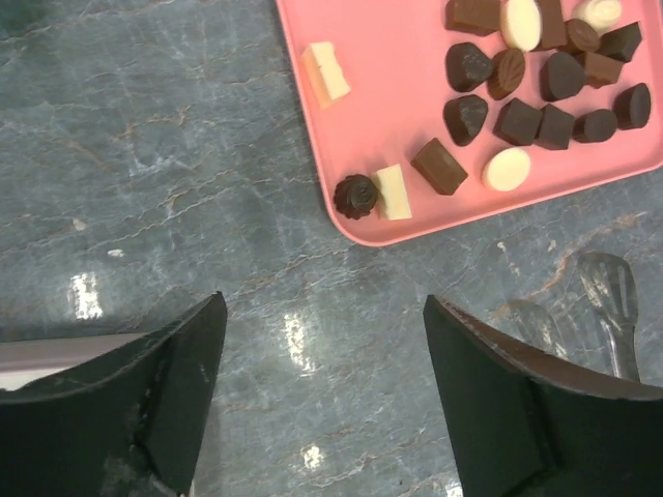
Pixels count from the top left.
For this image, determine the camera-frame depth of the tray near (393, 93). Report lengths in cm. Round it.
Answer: Depth: 28 centimetres.
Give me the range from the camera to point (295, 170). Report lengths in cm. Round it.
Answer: I'd say 26 centimetres.
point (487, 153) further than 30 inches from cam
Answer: no
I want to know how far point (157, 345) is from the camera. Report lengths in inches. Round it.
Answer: 4 inches, roughly.
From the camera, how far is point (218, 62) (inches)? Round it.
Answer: 10 inches.
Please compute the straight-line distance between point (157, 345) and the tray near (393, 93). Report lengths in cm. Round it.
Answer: Around 24 centimetres, point to point.
